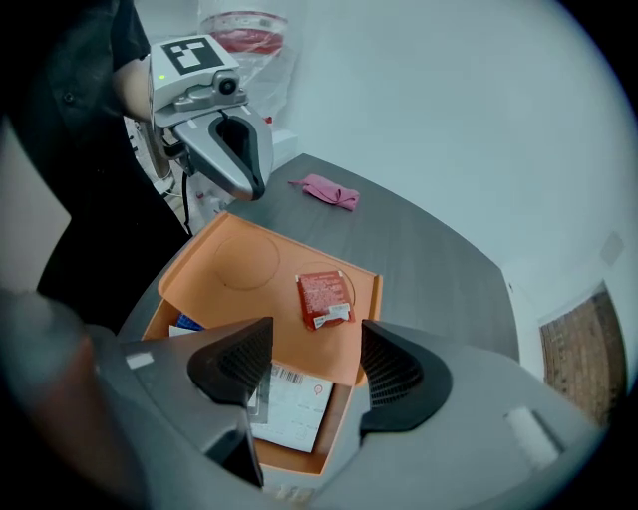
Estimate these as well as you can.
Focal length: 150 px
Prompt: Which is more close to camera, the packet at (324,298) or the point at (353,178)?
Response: packet at (324,298)

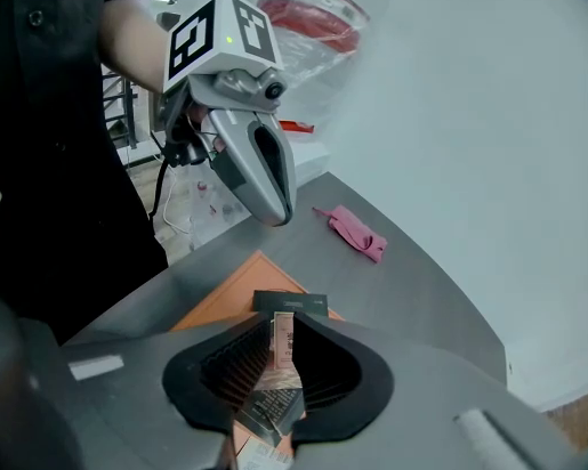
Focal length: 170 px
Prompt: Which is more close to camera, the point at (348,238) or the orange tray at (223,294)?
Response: orange tray at (223,294)

